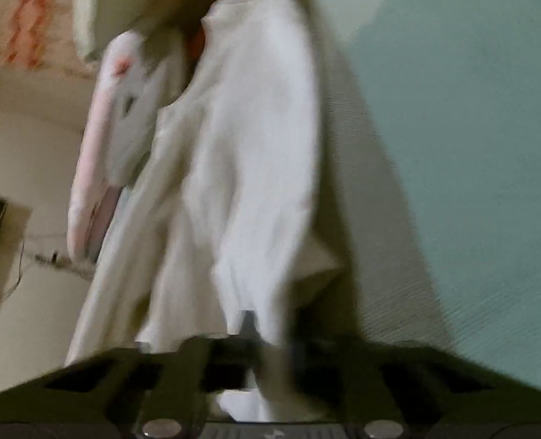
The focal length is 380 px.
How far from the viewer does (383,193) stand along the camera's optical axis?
5.22 inches

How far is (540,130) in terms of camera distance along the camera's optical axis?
8.0 centimetres

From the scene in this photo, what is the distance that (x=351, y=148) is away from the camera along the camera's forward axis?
0.523 ft

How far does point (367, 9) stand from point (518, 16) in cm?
11.1

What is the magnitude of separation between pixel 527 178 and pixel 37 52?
3.160 m

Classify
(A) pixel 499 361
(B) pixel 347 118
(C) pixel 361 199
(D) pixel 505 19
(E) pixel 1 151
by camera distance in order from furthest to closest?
(E) pixel 1 151, (B) pixel 347 118, (C) pixel 361 199, (D) pixel 505 19, (A) pixel 499 361

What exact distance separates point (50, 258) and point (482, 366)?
2.273 meters

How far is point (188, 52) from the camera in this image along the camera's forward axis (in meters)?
0.619

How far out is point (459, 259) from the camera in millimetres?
96

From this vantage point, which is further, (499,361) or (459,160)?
(459,160)

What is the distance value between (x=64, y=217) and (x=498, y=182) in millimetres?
2420

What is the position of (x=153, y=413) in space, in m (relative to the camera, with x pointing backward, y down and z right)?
(-0.060, 0.035, -0.021)

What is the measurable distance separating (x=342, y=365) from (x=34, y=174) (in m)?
2.611

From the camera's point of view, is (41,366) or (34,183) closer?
(41,366)

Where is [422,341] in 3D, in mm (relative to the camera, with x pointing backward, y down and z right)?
(-98, 35, 44)

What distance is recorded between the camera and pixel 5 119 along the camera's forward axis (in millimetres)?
2200

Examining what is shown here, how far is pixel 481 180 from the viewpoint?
0.095 metres

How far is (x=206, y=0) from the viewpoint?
0.655 metres

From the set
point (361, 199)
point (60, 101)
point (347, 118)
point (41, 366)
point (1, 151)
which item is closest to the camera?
point (361, 199)

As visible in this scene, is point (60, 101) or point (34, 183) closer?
point (34, 183)

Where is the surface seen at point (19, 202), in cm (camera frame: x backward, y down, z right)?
(-196.8, -11.6, -155.8)

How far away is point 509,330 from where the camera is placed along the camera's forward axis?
0.075 m

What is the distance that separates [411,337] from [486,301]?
2.7 cm
